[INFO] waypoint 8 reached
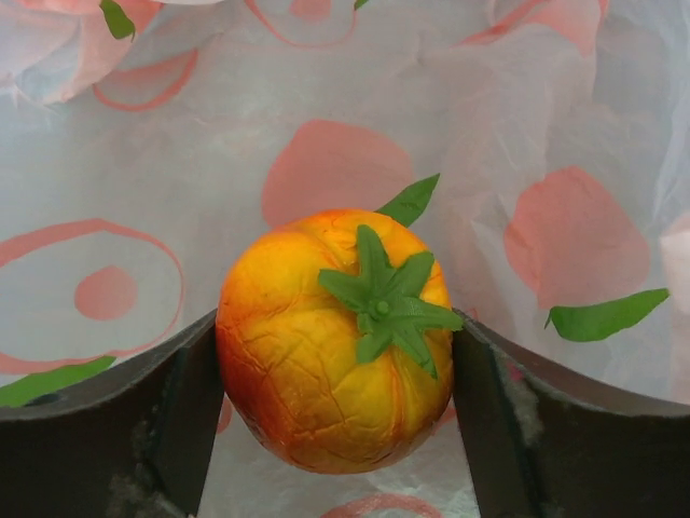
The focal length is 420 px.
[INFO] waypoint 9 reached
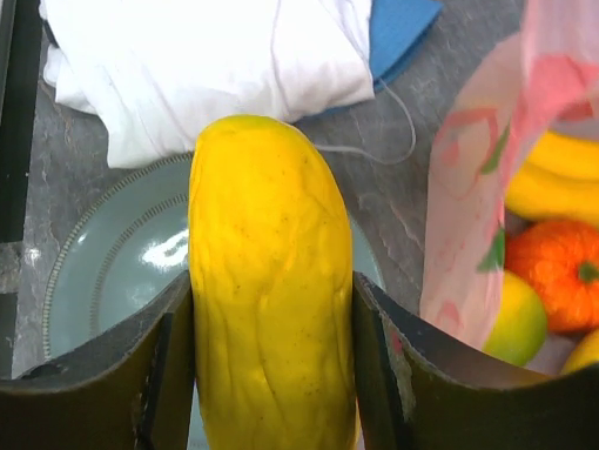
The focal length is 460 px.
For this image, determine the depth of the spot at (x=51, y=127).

32.8 centimeters

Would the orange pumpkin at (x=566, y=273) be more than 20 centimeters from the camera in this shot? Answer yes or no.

yes

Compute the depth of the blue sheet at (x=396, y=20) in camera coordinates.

36.0 centimeters

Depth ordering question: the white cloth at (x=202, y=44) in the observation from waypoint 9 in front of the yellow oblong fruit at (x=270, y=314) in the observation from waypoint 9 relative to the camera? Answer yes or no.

no

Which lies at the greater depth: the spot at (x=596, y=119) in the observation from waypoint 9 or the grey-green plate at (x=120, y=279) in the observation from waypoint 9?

the spot at (x=596, y=119) in the observation from waypoint 9

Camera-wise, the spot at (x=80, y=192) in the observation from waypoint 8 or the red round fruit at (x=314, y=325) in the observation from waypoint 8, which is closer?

the red round fruit at (x=314, y=325) in the observation from waypoint 8

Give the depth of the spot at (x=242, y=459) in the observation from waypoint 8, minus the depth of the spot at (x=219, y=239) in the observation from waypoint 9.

6.2 centimeters

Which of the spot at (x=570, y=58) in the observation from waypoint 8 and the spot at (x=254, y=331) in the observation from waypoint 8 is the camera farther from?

the spot at (x=570, y=58) in the observation from waypoint 8

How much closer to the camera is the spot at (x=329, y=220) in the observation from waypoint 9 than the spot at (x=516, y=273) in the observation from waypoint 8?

5.8 centimeters

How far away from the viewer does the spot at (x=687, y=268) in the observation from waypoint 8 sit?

17.4 centimeters

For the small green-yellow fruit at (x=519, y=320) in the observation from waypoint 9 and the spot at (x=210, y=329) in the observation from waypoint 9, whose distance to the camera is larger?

the small green-yellow fruit at (x=519, y=320) in the observation from waypoint 9

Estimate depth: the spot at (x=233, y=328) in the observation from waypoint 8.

11.4 centimeters

